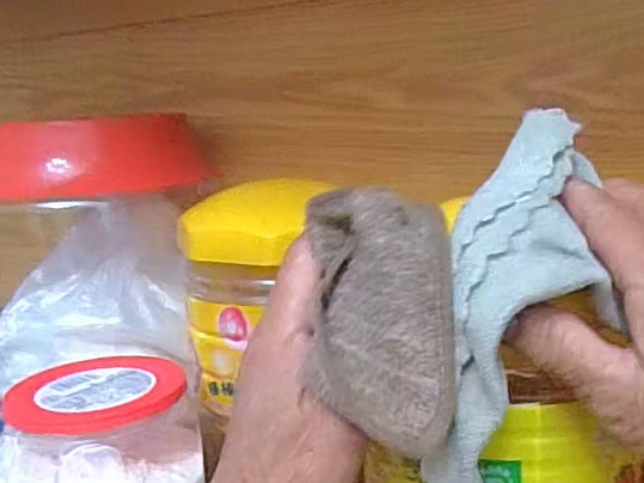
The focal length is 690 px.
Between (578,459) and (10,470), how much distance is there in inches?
11.60

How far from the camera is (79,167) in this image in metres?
0.511

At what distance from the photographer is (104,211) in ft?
1.685

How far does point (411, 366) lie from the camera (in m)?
0.258

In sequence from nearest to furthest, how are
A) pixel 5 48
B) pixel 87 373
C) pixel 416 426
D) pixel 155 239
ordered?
1. pixel 416 426
2. pixel 87 373
3. pixel 155 239
4. pixel 5 48

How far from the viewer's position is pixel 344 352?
27.2 cm

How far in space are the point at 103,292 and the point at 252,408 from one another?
0.279 m

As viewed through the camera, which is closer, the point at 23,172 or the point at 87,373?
the point at 87,373

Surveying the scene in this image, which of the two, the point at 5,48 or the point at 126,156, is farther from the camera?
the point at 5,48

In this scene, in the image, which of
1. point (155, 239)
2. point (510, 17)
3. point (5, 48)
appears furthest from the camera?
point (5, 48)

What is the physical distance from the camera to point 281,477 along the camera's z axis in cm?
26.4

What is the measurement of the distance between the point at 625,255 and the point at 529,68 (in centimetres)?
26.1

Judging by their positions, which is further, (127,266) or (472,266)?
(127,266)

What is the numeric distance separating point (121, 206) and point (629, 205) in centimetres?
36.3

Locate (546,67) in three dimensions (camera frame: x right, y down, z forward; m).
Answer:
(0.155, -0.120, 0.477)

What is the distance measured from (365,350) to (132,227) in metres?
0.308

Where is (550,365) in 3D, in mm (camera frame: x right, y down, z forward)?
(84, 46, 253)

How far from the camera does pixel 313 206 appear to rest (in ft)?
1.019

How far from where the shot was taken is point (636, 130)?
44.4 centimetres

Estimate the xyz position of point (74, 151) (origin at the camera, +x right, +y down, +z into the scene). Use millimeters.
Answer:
(-182, -66, 510)

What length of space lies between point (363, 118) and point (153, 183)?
0.559ft

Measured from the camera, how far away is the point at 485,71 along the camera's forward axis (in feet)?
1.626

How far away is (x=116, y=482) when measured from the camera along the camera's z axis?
0.372 m
